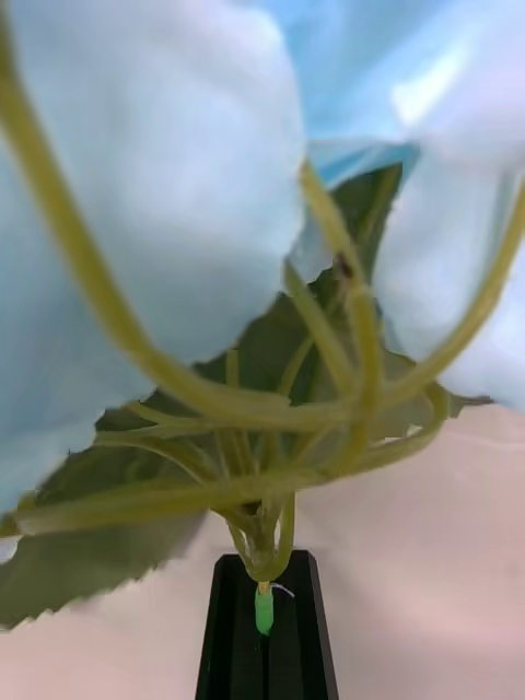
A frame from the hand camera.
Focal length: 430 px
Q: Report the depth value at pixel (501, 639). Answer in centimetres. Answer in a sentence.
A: Pixel (501, 639) sits 9.4cm from the camera.
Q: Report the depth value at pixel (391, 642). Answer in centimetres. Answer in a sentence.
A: Pixel (391, 642) sits 9.9cm from the camera.
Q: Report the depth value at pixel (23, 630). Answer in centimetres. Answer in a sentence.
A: Pixel (23, 630) sits 12.6cm from the camera.
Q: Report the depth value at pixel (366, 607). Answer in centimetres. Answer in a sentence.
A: Pixel (366, 607) sits 9.9cm from the camera.
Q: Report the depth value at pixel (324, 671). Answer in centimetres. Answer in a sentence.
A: Pixel (324, 671) sits 7.4cm from the camera.
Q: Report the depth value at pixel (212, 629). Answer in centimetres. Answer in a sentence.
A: Pixel (212, 629) sits 8.1cm from the camera.
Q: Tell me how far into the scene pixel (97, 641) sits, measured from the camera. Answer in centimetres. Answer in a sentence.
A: Relative to the camera, pixel (97, 641) sits at a depth of 12.0cm.
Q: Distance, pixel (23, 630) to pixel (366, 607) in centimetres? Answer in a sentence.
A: The distance separating pixel (23, 630) and pixel (366, 607) is roughly 10.1cm.
